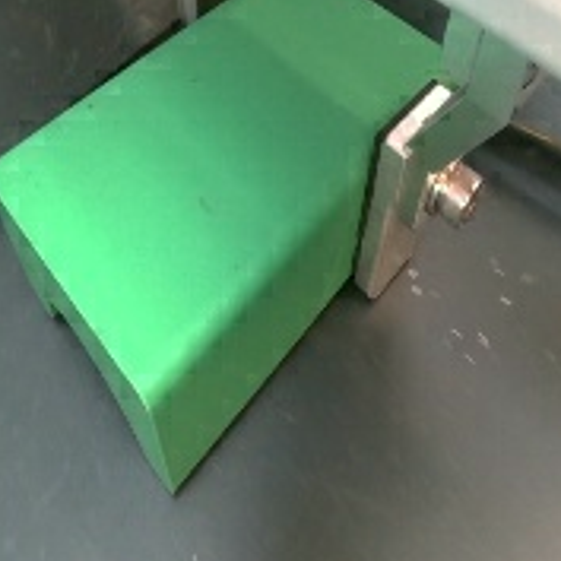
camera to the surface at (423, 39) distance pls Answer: The depth is 14.2 cm.
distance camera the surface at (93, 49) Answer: Around 15.9 cm.
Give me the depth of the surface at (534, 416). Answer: 12.2 cm, roughly.
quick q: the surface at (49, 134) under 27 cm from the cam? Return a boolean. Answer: True
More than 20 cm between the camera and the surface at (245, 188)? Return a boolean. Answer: False
